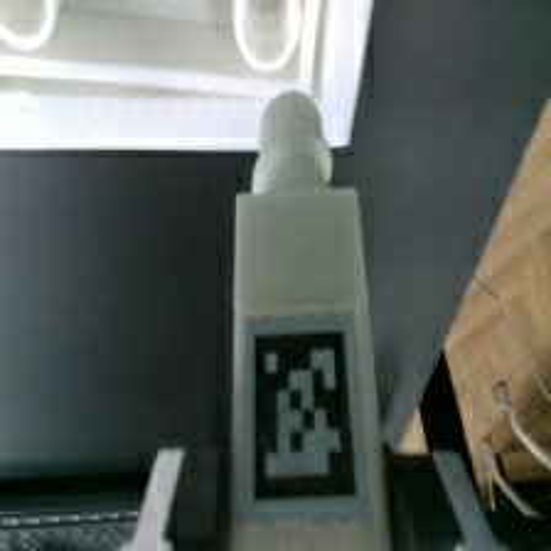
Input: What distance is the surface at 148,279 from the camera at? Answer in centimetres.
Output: about 31 centimetres
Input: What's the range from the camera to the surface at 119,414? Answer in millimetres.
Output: about 392 millimetres
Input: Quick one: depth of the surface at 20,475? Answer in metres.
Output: about 0.43 metres
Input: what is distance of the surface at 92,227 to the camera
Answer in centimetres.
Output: about 28 centimetres
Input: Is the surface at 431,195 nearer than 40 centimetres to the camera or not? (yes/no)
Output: yes
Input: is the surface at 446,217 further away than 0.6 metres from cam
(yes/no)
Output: no
